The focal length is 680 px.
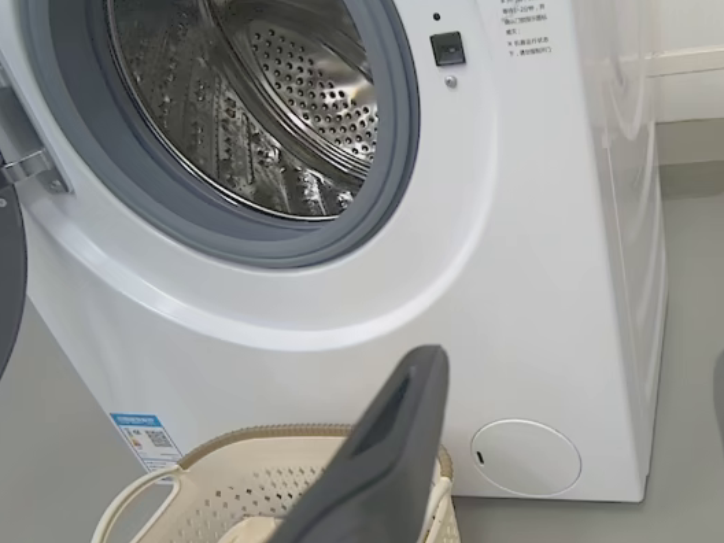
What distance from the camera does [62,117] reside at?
64.5 centimetres

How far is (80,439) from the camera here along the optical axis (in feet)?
3.525

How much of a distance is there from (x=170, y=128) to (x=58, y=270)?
175 millimetres

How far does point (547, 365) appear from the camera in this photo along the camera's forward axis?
1.829 ft

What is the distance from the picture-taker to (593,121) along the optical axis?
0.441m

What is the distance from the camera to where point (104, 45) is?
0.642m

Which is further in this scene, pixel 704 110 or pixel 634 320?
pixel 704 110

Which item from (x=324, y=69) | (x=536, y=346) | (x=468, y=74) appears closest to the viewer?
(x=468, y=74)

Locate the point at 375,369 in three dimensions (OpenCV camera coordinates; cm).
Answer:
(1.3, 8.8, 63.9)

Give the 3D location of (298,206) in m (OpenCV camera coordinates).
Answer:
(-0.060, -0.065, 0.724)

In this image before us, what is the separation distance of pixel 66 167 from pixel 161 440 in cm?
32.1

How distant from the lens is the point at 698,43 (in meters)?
1.111

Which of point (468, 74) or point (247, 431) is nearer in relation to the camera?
point (468, 74)

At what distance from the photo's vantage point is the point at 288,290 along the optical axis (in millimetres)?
655

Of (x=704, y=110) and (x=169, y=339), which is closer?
(x=169, y=339)

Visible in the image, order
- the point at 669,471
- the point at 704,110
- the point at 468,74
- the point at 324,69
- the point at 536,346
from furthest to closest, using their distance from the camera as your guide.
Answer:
the point at 704,110, the point at 324,69, the point at 669,471, the point at 536,346, the point at 468,74

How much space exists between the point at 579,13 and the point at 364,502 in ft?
1.319

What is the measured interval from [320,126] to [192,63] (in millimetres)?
150

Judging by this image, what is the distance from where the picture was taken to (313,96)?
81.3cm

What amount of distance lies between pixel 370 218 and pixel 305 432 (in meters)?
0.235

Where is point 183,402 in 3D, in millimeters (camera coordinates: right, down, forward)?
(-176, 134, 779)

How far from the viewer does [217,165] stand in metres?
0.724

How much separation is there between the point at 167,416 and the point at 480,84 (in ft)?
1.706
